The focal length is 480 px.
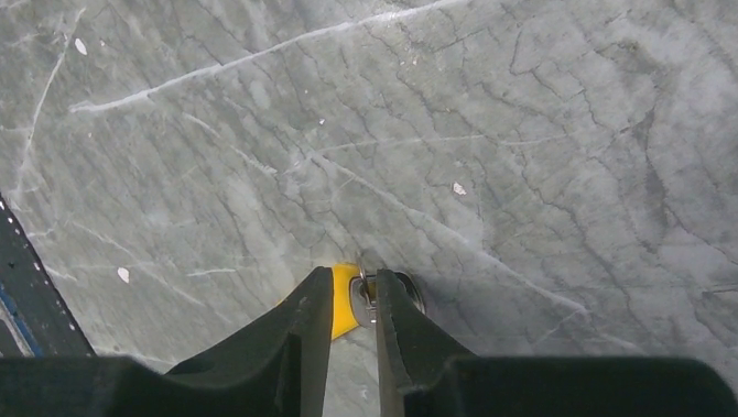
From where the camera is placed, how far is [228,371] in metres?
0.07

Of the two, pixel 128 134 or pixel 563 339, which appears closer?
pixel 563 339

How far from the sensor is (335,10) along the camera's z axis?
0.14m

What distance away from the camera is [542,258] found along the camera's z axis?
0.421ft

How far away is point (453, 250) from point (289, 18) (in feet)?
0.28

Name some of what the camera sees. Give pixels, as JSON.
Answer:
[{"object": "yellow key", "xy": [339, 299]}]

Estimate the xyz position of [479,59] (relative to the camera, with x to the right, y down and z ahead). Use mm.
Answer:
(28, -38, 122)

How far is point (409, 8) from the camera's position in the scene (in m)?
0.13

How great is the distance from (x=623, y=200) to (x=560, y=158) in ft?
0.06

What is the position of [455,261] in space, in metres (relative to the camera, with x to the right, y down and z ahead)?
(0.026, 0.016, 0.142)

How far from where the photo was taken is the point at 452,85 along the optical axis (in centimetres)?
12.7

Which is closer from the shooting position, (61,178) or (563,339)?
(563,339)

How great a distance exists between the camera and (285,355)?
0.260ft

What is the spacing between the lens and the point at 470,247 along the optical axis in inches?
5.43

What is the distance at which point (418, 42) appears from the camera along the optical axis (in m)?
0.13

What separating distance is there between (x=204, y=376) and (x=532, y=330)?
9.8cm

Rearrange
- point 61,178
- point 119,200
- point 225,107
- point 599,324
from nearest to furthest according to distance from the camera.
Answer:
point 599,324 < point 225,107 < point 119,200 < point 61,178

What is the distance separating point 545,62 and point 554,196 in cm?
3.3
